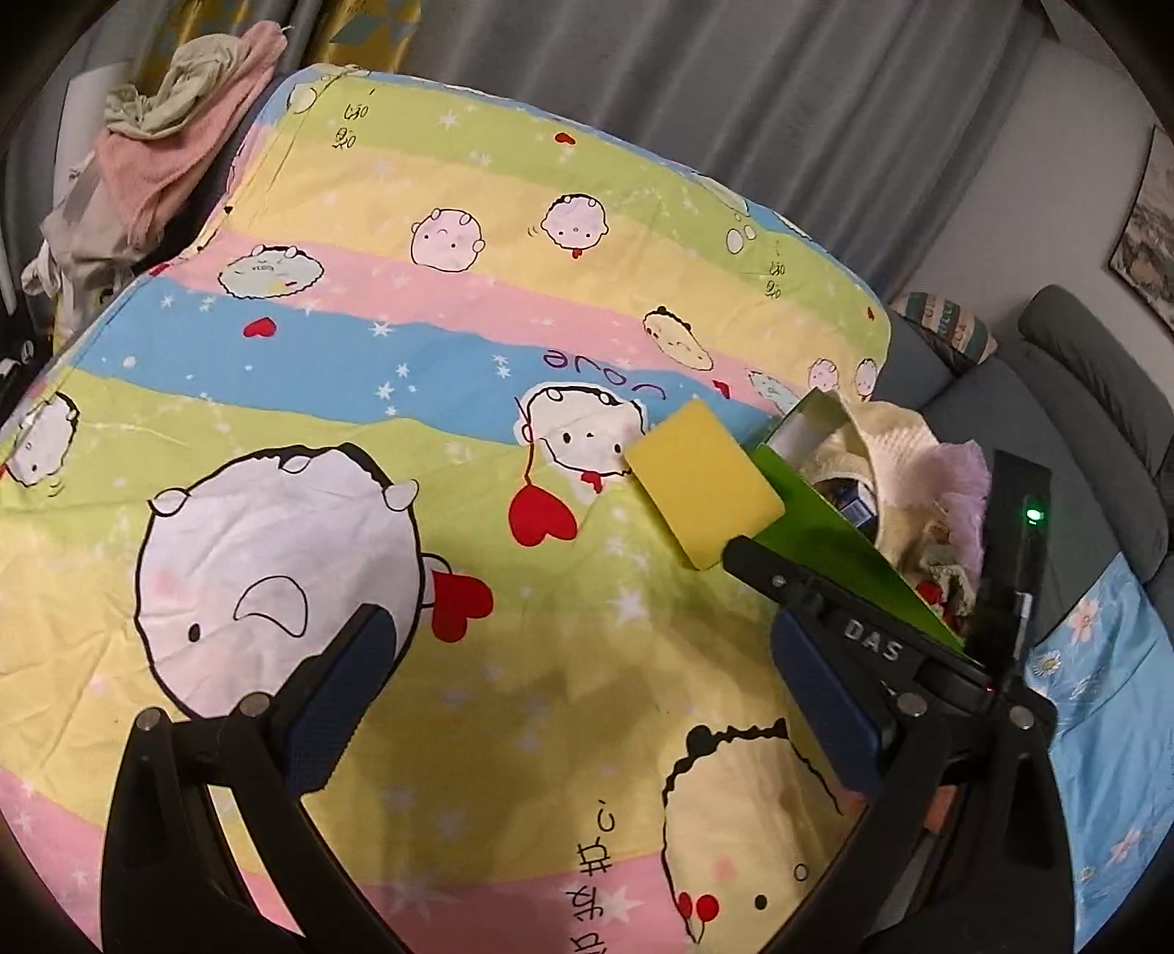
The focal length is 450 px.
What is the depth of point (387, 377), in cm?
26.7
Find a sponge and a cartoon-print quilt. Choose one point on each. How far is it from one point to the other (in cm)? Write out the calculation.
Sponge: at (695, 472), depth ≈ 26.0 cm
Cartoon-print quilt: at (389, 385), depth ≈ 26.3 cm
Difference in the image plane ≈ 19.7 cm
Depth difference = 26.3 − 26.0 = 0.3 cm
Total distance = √(difference in the image plane² + depth difference²) = √(19.7² + 0.3²) = 19.7 cm
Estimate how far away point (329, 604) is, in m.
0.162
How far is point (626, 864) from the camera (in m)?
0.132
